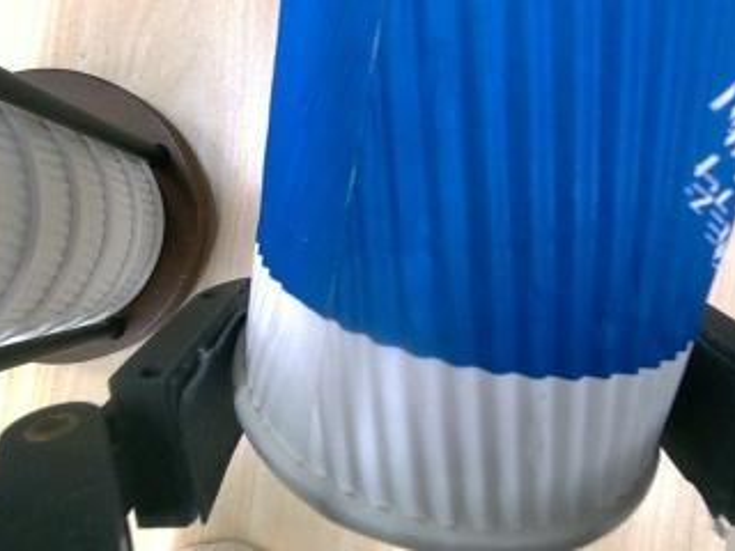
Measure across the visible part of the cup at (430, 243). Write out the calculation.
Actual span: about 5.2 cm
Endpoints: (259, 225), (714, 274)
Apparent span = sqrt((714 - 259)^2 + (274 - 225)^2) = 458 px
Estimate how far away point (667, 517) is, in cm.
19.7
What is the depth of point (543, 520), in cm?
6.1
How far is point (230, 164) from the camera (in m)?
0.191
